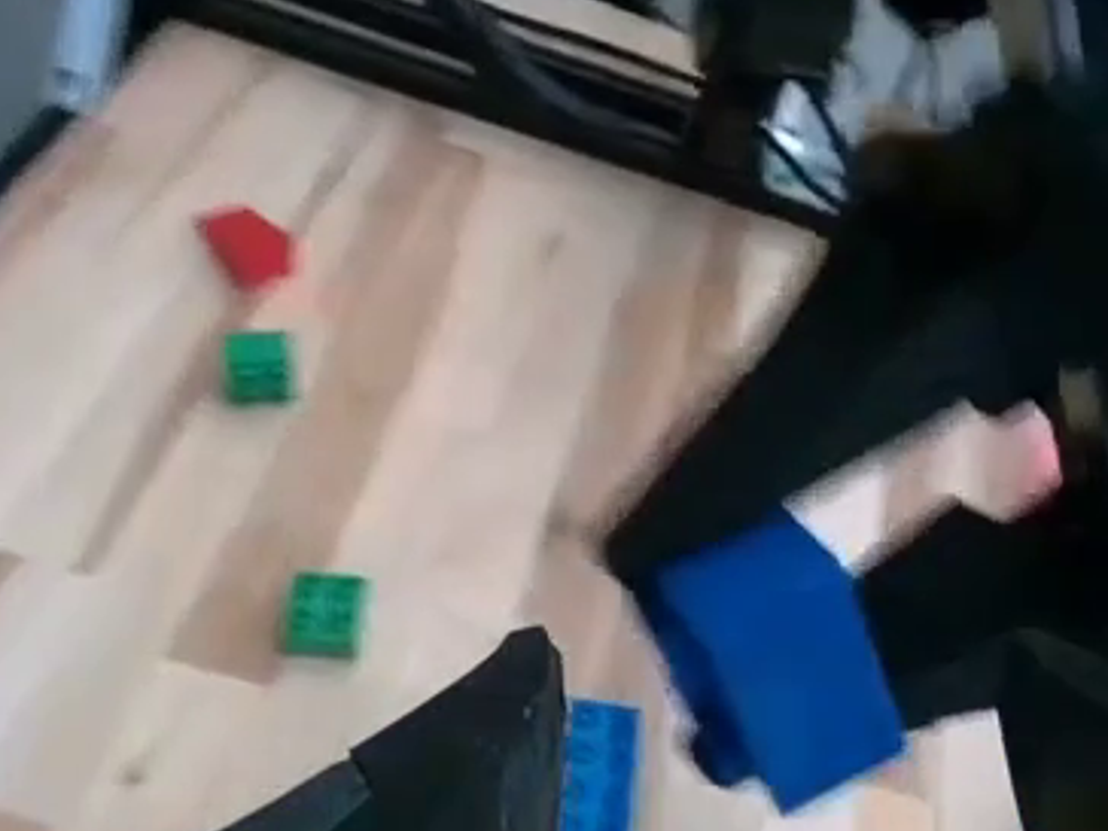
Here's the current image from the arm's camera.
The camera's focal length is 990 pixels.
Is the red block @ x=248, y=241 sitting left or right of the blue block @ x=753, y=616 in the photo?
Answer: Left
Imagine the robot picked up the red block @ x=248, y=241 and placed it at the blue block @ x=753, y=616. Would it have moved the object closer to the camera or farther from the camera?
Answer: Closer
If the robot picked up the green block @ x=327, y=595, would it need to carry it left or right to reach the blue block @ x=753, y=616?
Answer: Right
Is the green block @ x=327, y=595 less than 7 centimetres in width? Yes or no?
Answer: Yes
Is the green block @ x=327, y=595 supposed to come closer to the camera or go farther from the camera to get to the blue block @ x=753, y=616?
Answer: Closer
